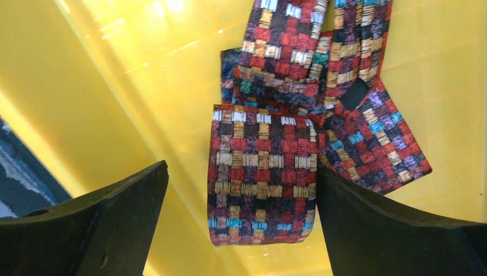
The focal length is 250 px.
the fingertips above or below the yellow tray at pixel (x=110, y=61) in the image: below
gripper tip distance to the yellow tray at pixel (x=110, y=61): 108 mm
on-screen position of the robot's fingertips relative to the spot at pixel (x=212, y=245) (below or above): above
